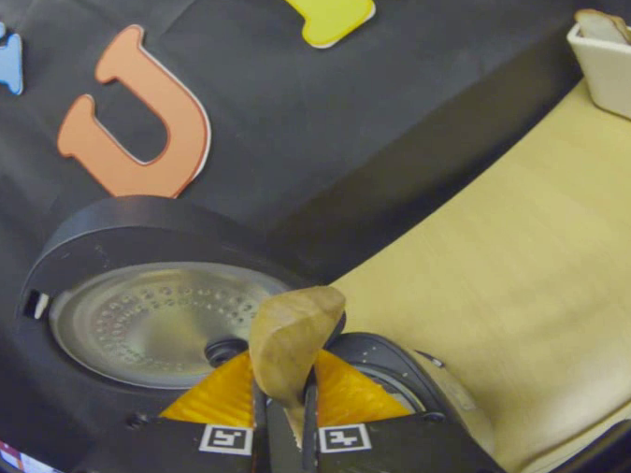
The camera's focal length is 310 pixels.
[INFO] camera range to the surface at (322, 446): 0.063 m
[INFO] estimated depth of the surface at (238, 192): 0.501 m
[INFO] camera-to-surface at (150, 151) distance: 0.445 m
